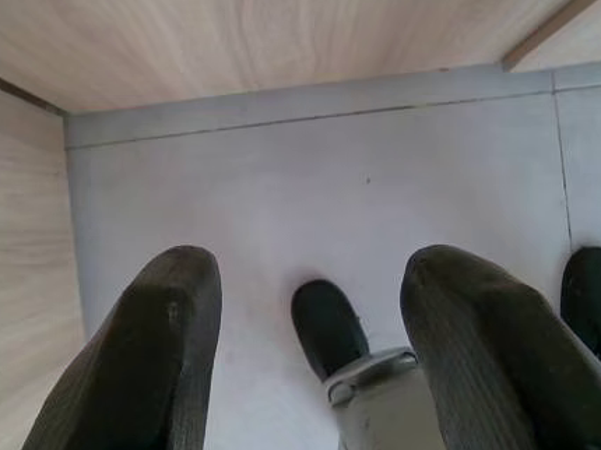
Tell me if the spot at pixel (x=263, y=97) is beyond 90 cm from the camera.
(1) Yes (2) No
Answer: 2
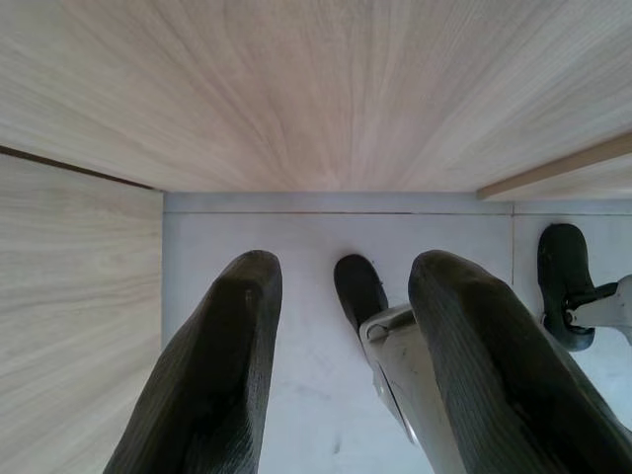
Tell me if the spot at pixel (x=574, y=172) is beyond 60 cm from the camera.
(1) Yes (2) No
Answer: 2
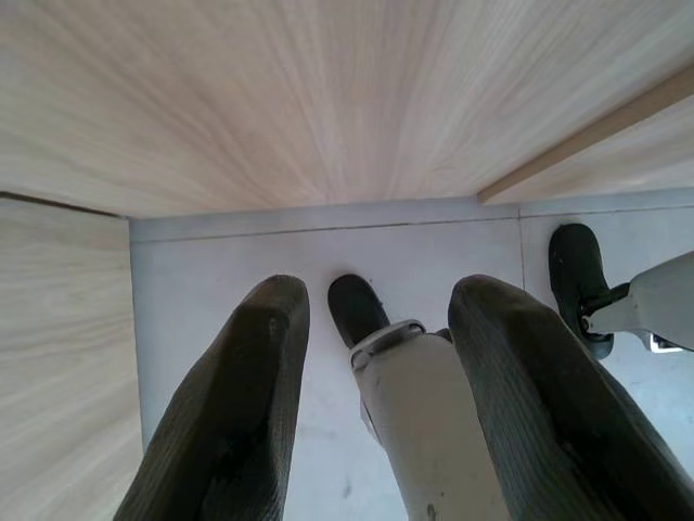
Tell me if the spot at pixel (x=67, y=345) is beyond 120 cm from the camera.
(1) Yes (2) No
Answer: 2
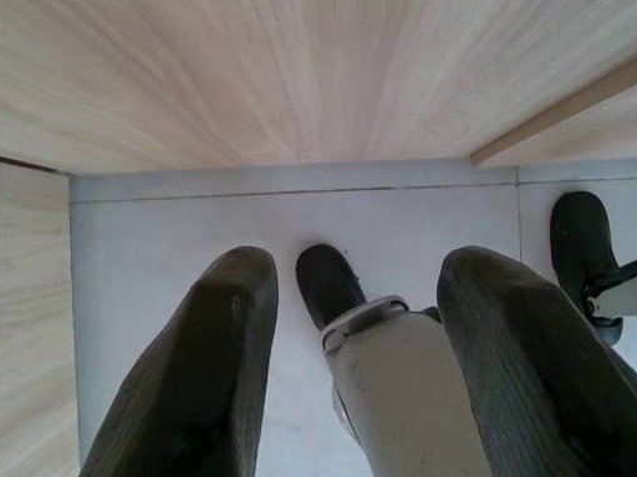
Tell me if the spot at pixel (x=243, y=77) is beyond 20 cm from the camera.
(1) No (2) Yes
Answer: 2
